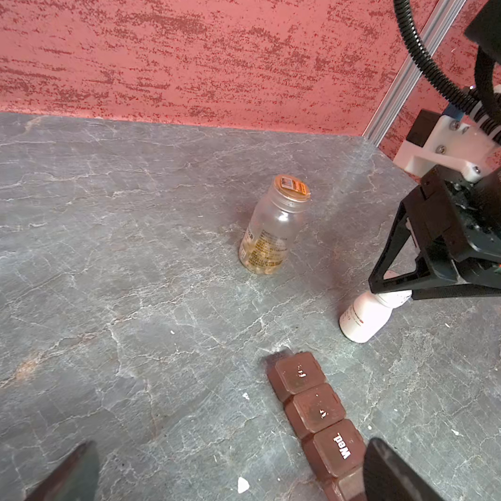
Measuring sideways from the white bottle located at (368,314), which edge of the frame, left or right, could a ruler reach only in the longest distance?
left
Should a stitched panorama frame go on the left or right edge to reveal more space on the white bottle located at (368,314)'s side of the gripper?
right
